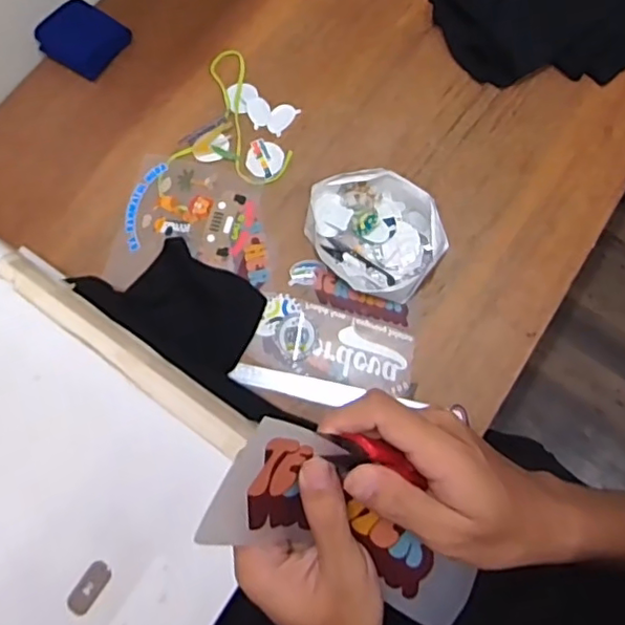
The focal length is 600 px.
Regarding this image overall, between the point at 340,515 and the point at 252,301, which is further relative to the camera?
the point at 252,301

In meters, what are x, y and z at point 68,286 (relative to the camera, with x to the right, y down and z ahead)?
(-0.291, -0.035, 0.744)

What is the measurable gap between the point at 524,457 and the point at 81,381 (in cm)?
58.2

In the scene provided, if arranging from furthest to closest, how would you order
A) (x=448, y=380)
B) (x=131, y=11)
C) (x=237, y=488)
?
(x=131, y=11) → (x=448, y=380) → (x=237, y=488)

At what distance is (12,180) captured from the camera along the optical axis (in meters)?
0.95

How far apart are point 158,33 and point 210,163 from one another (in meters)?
0.26

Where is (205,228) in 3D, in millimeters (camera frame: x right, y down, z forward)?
(-159, -128, 896)

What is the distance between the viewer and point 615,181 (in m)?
0.85

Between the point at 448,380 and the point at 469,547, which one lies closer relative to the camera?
the point at 469,547

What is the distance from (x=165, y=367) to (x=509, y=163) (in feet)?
1.88

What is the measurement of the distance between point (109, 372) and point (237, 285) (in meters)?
0.25

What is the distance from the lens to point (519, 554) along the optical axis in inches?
12.69

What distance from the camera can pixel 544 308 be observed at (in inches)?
32.69

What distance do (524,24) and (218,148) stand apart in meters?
0.52

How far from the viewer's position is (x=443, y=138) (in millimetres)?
891

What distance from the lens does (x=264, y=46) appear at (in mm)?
953

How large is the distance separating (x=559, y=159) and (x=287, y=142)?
418 millimetres

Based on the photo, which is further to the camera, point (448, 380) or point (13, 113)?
point (13, 113)

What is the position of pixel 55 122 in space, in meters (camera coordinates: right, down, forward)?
(-0.421, -0.314, 0.974)

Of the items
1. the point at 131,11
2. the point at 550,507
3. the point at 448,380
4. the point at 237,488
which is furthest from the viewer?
the point at 131,11

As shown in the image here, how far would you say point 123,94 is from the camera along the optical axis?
96.7cm

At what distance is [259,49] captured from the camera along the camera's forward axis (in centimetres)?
95.1

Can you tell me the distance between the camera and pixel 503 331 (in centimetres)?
82.8
